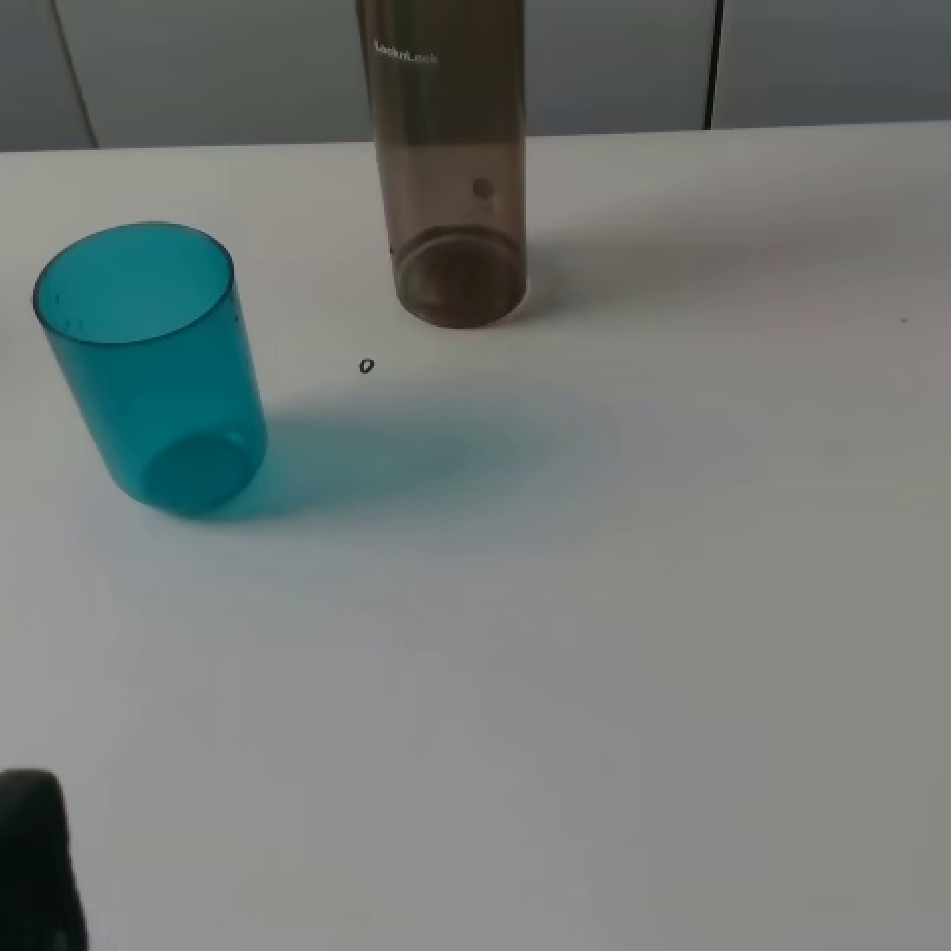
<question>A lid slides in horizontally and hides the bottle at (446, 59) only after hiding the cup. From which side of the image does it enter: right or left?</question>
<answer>Left.</answer>
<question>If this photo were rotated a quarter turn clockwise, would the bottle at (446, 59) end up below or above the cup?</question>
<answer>Below.</answer>
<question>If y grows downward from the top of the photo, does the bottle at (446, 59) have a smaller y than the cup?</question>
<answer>Yes.</answer>
